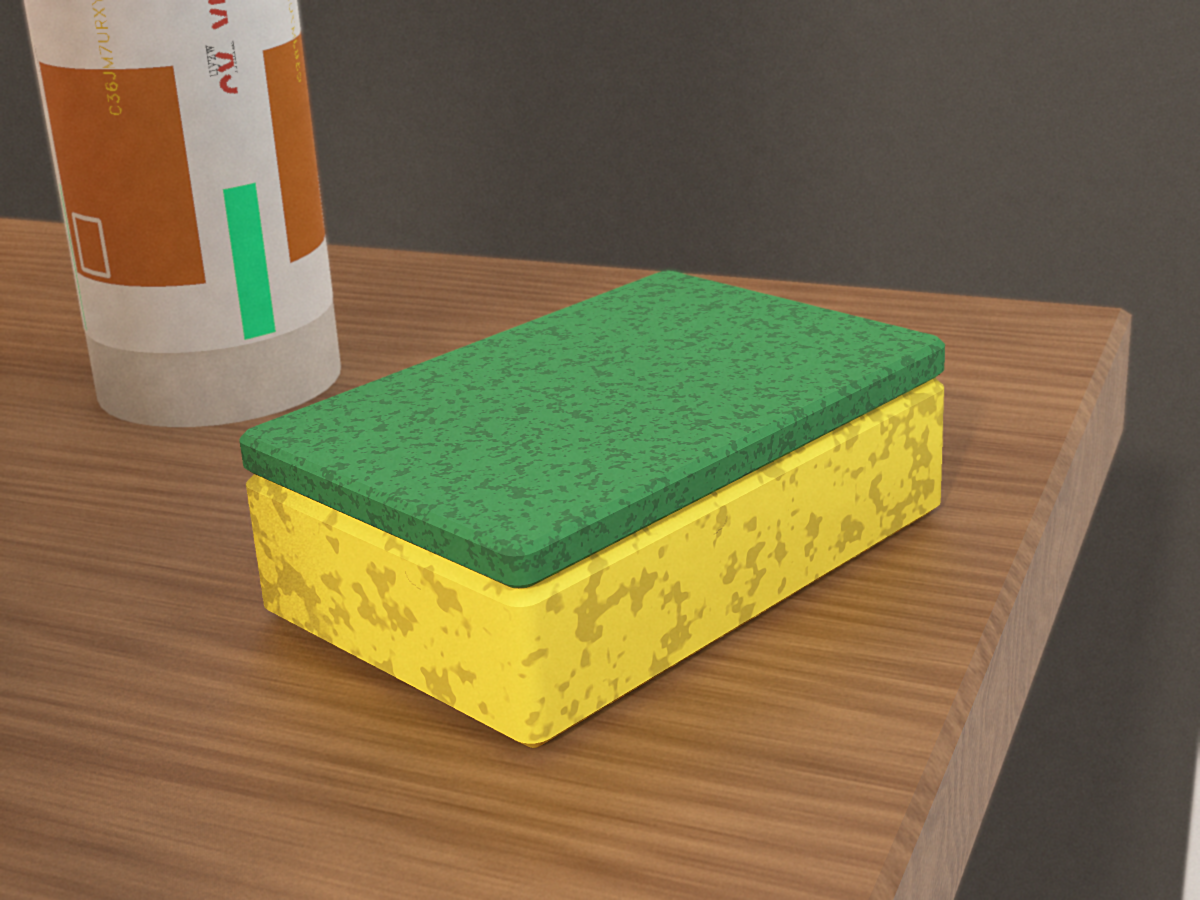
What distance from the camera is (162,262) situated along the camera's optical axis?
1.038 feet

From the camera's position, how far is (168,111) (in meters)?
0.305

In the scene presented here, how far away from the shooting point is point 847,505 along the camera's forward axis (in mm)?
259

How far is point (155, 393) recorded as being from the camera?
32.8 cm

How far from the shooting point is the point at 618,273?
15.76 inches

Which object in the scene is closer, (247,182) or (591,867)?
(591,867)

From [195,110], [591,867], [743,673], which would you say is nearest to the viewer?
[591,867]

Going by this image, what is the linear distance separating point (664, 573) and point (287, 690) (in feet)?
0.181

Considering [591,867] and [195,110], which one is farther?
[195,110]

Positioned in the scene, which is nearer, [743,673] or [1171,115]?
[743,673]

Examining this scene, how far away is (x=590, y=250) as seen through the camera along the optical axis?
694 millimetres

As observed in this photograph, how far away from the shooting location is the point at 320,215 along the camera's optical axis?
337 mm

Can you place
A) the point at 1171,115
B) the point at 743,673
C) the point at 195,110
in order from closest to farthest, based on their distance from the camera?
1. the point at 743,673
2. the point at 195,110
3. the point at 1171,115

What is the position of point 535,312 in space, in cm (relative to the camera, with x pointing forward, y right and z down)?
(37.9, -1.4, -3.0)

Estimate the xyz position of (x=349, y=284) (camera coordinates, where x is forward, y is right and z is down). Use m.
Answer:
(0.403, -0.058, -0.038)

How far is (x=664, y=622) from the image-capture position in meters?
0.234

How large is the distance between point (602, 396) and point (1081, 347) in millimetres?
130

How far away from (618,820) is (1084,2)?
45.1cm

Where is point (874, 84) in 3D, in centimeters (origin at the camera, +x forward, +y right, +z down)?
(62.3, 9.8, -13.1)

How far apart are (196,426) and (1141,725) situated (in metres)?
0.469

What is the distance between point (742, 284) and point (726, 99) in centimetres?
27.5

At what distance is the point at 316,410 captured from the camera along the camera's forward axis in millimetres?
254

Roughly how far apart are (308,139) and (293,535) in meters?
0.110
